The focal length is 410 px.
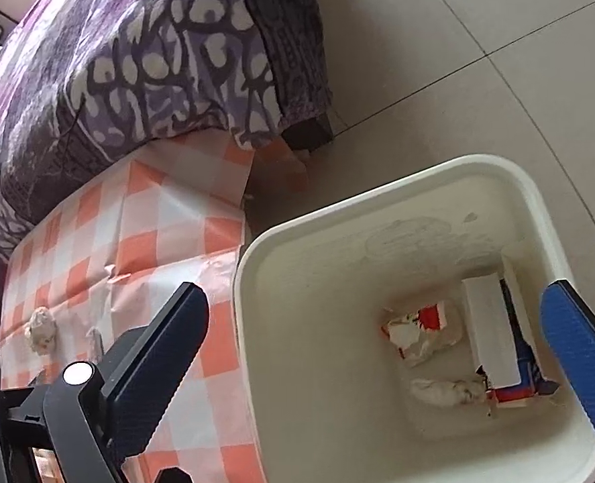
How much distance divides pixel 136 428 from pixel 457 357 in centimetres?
41.2

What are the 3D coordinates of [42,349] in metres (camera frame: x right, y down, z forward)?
(-0.333, 0.150, 0.449)

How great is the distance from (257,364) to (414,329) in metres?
0.21

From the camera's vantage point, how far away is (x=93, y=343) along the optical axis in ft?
1.34

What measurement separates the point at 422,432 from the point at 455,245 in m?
0.23

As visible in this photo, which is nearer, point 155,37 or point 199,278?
point 199,278

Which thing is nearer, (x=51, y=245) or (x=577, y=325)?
(x=577, y=325)

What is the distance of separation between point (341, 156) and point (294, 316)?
34.8 centimetres

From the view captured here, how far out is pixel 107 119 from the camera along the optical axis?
0.48 meters

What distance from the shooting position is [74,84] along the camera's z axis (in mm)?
469

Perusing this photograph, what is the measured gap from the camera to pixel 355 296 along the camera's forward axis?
423 mm

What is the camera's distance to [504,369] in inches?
13.92

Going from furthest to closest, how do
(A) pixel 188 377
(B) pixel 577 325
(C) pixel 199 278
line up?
(C) pixel 199 278 → (A) pixel 188 377 → (B) pixel 577 325

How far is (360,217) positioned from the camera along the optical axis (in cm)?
28.8

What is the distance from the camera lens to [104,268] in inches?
16.53

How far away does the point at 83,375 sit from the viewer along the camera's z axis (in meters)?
0.08

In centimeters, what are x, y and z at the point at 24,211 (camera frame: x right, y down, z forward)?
(-48.6, -2.8, 61.3)

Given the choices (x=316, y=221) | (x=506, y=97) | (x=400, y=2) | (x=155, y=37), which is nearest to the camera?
(x=316, y=221)

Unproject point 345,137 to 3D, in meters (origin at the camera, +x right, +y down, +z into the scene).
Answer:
(0.074, -0.165, 0.639)

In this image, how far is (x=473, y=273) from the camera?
0.41 meters

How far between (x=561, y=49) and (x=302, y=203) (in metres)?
0.47

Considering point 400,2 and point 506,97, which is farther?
point 400,2

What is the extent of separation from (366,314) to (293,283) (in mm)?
135
